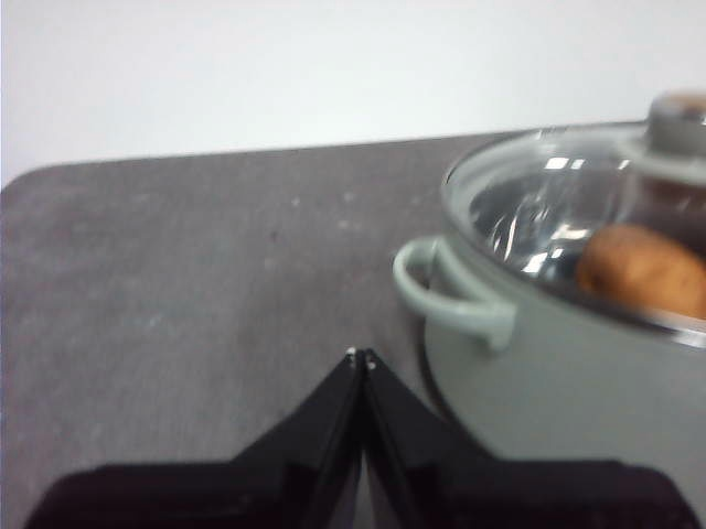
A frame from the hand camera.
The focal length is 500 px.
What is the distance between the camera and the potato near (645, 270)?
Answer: 10.9 inches from the camera.
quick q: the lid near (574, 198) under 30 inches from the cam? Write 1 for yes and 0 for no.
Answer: 1
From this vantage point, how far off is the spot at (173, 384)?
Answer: Depth: 14.0 inches.
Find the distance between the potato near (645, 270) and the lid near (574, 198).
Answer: Around 3.6 inches.
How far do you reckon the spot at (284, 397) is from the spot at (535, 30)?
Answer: Just about 26.5 inches.
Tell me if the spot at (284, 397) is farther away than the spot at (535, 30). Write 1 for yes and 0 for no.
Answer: 0
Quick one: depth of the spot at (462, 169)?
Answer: Somewhere near 12.5 inches.
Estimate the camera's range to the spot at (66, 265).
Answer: The spot at (66, 265) sits about 19.3 inches away.
